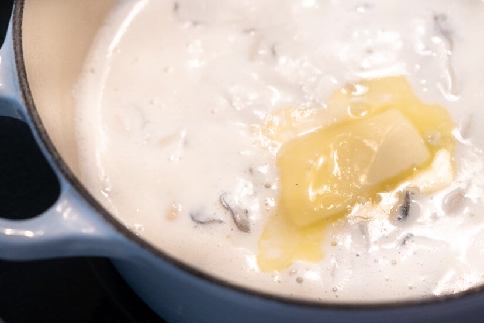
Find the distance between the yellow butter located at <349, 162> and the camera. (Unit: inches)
Close to 14.7 in.

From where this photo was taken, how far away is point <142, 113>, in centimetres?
I'd estimate 40.6 cm.

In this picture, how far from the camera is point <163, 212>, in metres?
0.378 m or so.

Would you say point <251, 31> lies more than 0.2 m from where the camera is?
Yes

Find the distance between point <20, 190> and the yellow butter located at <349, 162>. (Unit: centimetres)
Somewhere around 12.2 cm.

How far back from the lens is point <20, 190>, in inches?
Its depth is about 15.6 in.

